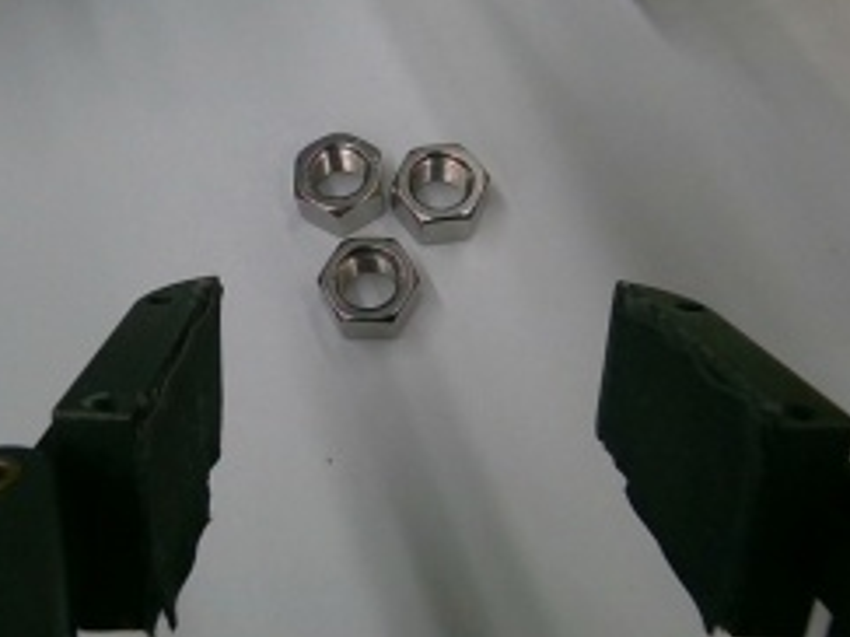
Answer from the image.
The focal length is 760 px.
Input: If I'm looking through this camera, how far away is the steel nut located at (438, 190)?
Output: 7.7 in
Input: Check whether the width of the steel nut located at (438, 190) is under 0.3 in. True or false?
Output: false
